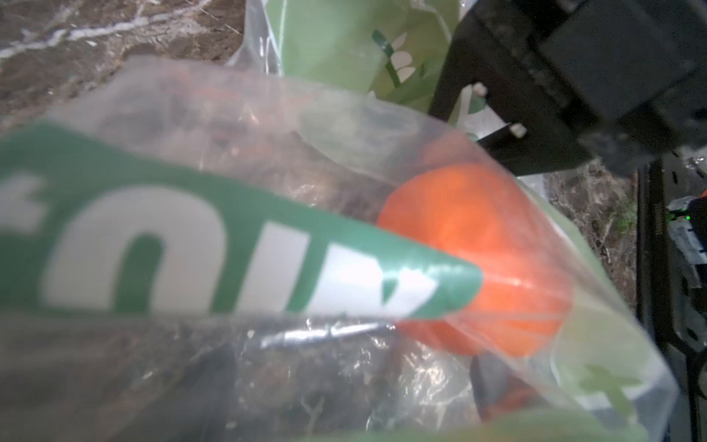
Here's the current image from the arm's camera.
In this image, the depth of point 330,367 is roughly 0.113m.
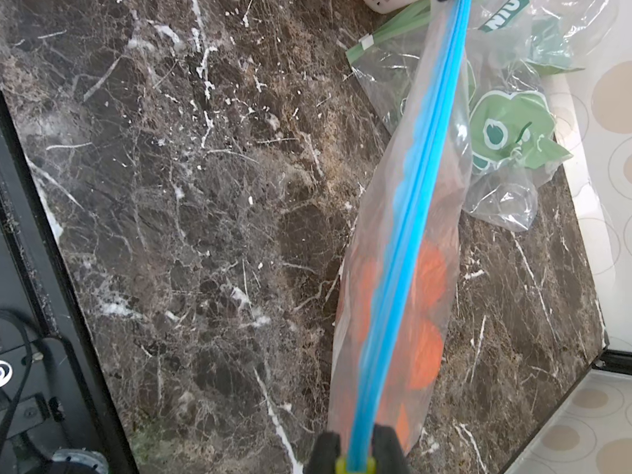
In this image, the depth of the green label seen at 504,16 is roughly 0.404m.
